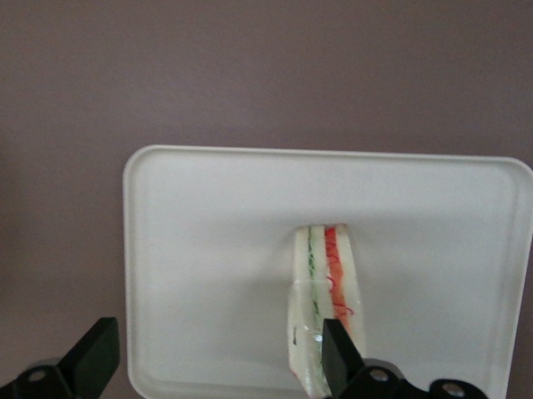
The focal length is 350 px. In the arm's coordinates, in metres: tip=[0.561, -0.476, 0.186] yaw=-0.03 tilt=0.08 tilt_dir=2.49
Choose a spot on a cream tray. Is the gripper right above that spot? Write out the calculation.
Cream tray: at (193, 261)
Spot straight below the gripper: (247, 244)
Offset right in the image ≈ -0.053 m
Offset up in the image ≈ -0.018 m
Image right, in the arm's axes = (cos(yaw), sin(yaw)) = (cos(-0.03), sin(-0.03)) = (1.000, -0.030)
Image up, in the arm's axes = (-sin(yaw), cos(yaw)) = (0.030, 1.000)
Move = offset right * image right + offset up * image up = -0.053 * (1.000, -0.030) + (-0.018) * (0.030, 1.000) = (-0.054, -0.016) m
New position = tip + move = (0.561, -0.476) + (-0.054, -0.016) = (0.507, -0.492) m
Length of the move = sqrt((-0.054)^2 + (-0.016)^2) = 0.056 m
Lined up (within 0.02 m)? 0.056 >= 0.02, so no
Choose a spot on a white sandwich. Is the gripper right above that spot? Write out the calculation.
White sandwich: at (328, 288)
Spot straight below the gripper: (247, 244)
Offset right in the image ≈ 0.068 m
Offset up in the image ≈ -0.020 m
Image right, in the arm's axes = (cos(yaw), sin(yaw)) = (cos(-0.03), sin(-0.03)) = (1.000, -0.030)
Image up, in the arm's axes = (-sin(yaw), cos(yaw)) = (0.030, 1.000)
Move = offset right * image right + offset up * image up = 0.068 * (1.000, -0.030) + (-0.020) * (0.030, 1.000) = (0.067, -0.022) m
New position = tip + move = (0.561, -0.476) + (0.067, -0.022) = (0.628, -0.498) m
Length of the move = sqrt(0.067^2 + (-0.022)^2) = 0.071 m
Lined up (within 0.02 m)? 0.071 >= 0.02, so no
